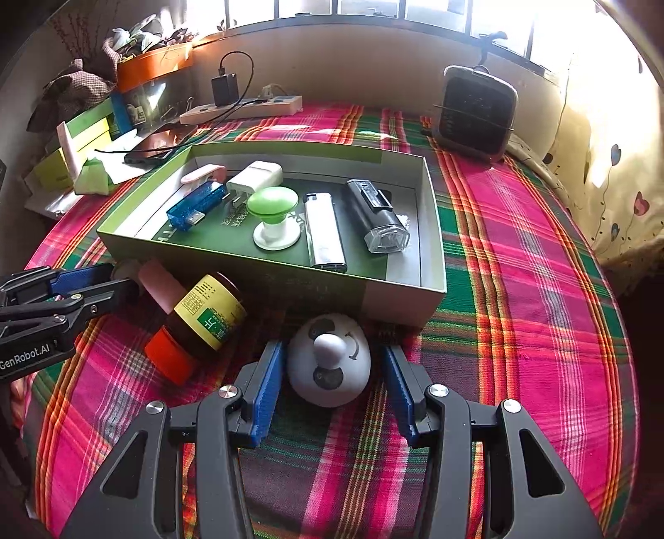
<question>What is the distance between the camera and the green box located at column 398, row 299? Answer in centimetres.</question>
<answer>About 11.8 cm.</answer>
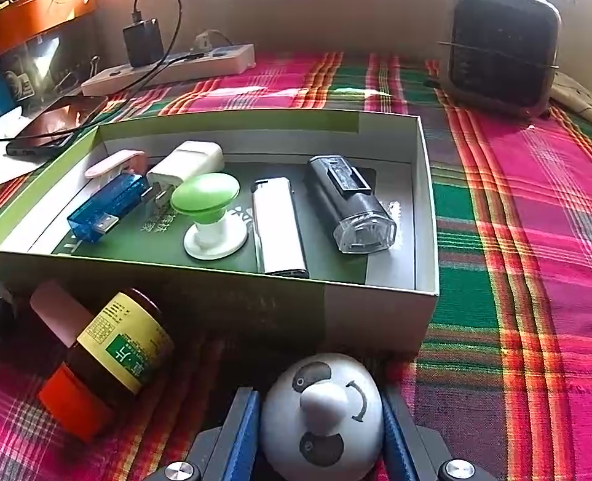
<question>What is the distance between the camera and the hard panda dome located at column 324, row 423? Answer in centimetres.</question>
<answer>About 9.7 cm.</answer>
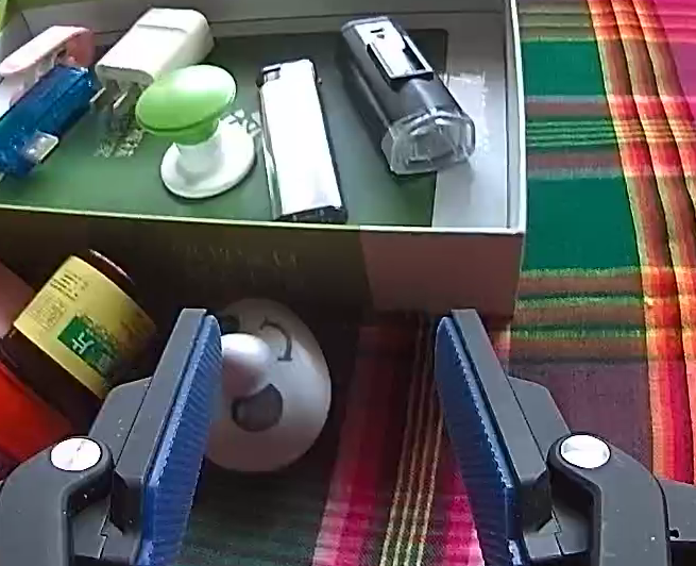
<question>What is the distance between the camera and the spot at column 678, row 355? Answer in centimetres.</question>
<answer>About 15.6 cm.</answer>
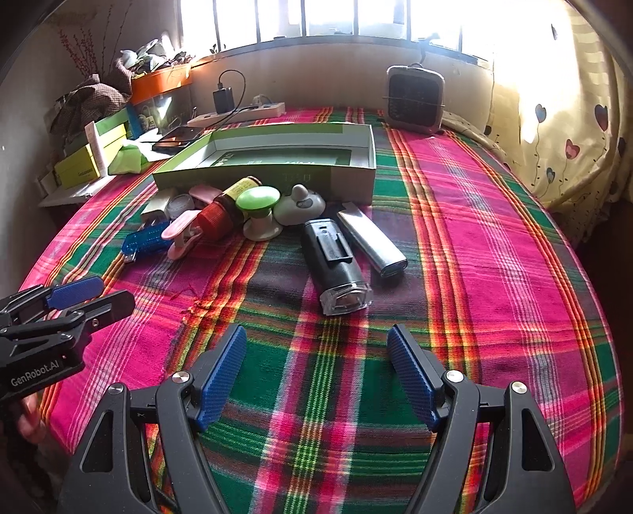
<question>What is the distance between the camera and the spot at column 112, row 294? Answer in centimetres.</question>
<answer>About 11.7 cm.</answer>
